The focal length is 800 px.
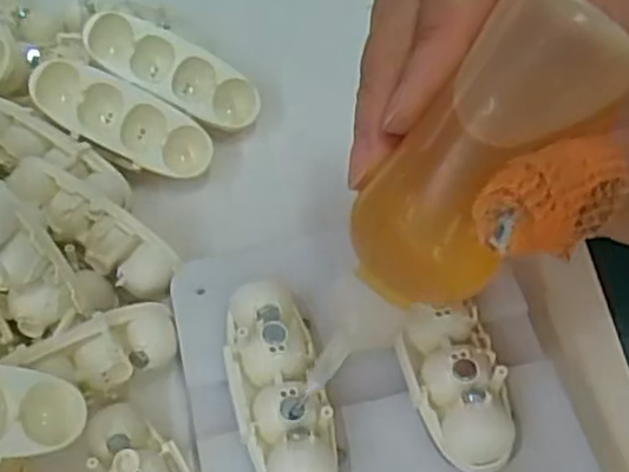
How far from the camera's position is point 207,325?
9.13 inches

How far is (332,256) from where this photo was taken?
0.242 meters

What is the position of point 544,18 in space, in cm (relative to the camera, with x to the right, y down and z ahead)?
(4.9, -4.7, 17.6)

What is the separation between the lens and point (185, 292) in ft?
0.782

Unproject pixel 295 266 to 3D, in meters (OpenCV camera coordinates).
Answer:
(-0.006, 0.009, 0.241)

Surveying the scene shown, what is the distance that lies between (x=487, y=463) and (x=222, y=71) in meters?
0.159

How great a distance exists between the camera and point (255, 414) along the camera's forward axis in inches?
8.14

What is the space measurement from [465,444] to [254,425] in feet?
0.175

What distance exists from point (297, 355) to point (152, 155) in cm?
9.7

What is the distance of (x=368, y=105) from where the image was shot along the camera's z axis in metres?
0.191

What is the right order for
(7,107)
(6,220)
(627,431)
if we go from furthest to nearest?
(7,107) > (627,431) > (6,220)

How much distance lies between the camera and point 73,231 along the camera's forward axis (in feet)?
0.813

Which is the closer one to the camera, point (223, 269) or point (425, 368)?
point (425, 368)

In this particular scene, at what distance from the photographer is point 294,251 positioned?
0.800 feet

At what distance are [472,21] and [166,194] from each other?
13.4 centimetres

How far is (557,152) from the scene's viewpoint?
165 mm

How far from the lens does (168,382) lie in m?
0.241

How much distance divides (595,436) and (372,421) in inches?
2.58

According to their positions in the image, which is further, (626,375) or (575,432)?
(626,375)

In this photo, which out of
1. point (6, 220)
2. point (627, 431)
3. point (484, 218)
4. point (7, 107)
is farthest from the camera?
point (7, 107)

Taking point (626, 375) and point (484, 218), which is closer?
point (484, 218)

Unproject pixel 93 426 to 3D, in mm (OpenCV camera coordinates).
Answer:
(-62, 54, 221)

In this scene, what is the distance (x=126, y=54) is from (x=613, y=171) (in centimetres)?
17.7
